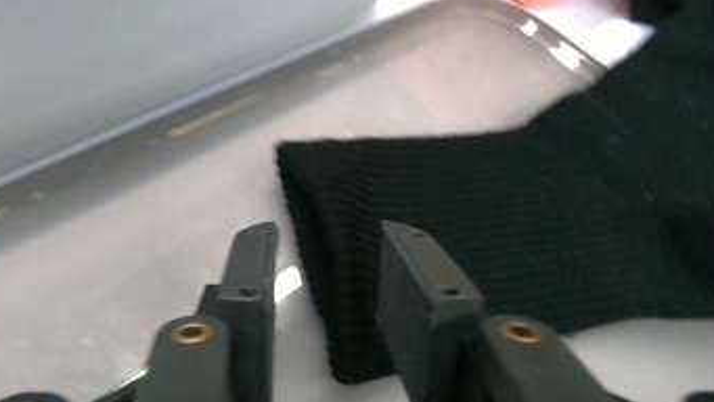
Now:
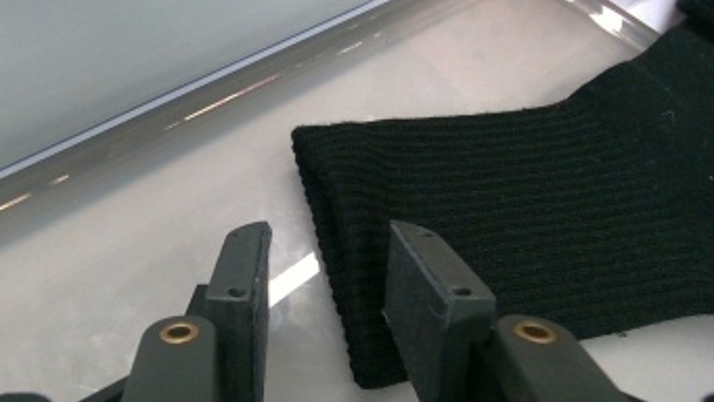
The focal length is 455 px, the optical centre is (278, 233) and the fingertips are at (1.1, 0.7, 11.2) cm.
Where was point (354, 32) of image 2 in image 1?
[333, 55]
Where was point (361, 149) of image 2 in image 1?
[341, 163]
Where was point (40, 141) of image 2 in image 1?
[25, 154]
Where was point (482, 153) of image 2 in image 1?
[449, 171]
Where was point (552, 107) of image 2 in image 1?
[512, 131]
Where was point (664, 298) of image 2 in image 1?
[607, 303]
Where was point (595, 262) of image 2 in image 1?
[548, 272]
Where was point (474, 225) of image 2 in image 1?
[441, 236]
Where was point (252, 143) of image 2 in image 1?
[234, 158]
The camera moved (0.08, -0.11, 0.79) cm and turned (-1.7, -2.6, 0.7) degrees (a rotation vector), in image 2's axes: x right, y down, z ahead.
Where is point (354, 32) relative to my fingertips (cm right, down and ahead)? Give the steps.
In image 1: (333, 55)
Lens distortion: small
With the camera's turn undone = (333, 55) rotated by (1.7, 2.6, -0.7) degrees = (353, 37)
Parallax in y = 37 − 32 = 5 px, too small to triangulate
Estimated depth ≈ 16.9 cm
Right of the camera = (x − centre x) × depth / focal length = (354 − 278) × 16.9 / 455 = 2.8 cm
Down from the camera = (y − centre y) × depth / focal length = (32 − 233) × 16.9 / 455 = -7.5 cm
Offset = (right, down, depth) − fingertips = (2.8, -7.5, 16.9) − (1.1, 0.7, 11.2) = (1.7, -8.2, 5.7) cm
Between the fingers? no
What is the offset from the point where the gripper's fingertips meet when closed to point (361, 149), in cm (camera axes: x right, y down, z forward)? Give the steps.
In image 1: (341, 163)
Lens distortion: small
With the camera's turn undone = (341, 163) rotated by (1.7, 2.6, -0.7) degrees = (362, 148)
Parallax in x = 362 − 361 = 1 px, too small to triangulate
Estimated depth ≈ 11.7 cm
Right of the camera = (x − centre x) × depth / focal length = (361 − 278) × 11.7 / 455 = 2.1 cm
Down from the camera = (y − centre y) × depth / focal length = (149 − 233) × 11.7 / 455 = -2.2 cm
Offset = (right, down, depth) − fingertips = (2.1, -2.2, 11.7) − (1.1, 0.7, 11.2) = (1.0, -2.9, 0.5) cm
Between the fingers? no
